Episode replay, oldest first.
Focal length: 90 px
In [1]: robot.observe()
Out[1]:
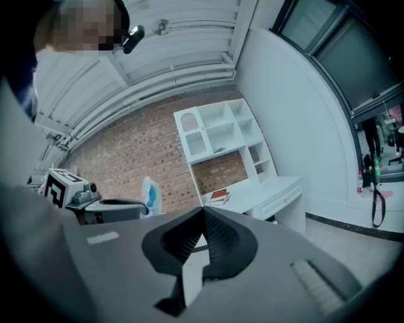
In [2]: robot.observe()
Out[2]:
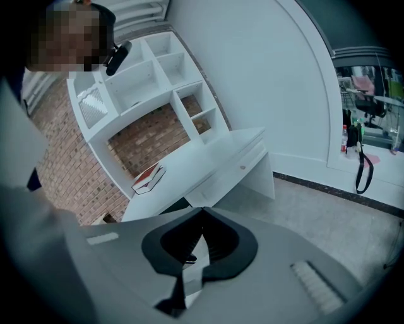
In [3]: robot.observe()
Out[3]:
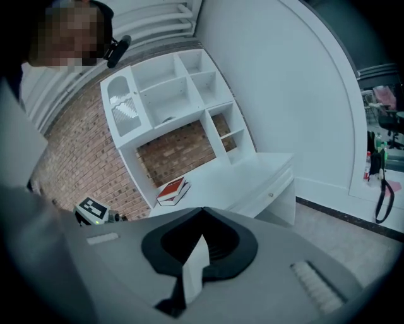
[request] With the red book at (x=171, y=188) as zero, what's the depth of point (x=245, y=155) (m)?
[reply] 0.22 m.
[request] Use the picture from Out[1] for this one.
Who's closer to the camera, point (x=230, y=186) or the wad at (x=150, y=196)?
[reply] The wad at (x=150, y=196).
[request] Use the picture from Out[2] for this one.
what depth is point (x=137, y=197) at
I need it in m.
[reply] 0.55 m.
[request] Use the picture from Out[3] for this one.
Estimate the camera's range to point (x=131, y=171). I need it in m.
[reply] 0.58 m.
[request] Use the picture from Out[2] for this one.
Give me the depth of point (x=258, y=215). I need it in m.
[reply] 0.80 m.
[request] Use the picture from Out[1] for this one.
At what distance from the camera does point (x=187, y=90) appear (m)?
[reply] 1.47 m.
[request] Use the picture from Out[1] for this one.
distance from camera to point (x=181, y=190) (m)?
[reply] 1.25 m.
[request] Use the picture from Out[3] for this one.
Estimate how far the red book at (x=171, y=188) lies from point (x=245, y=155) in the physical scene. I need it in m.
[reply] 0.71 m.
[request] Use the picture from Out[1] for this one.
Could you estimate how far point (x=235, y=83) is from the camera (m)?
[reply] 1.54 m.
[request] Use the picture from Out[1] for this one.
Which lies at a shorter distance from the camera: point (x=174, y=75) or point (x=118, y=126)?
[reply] Point (x=174, y=75).
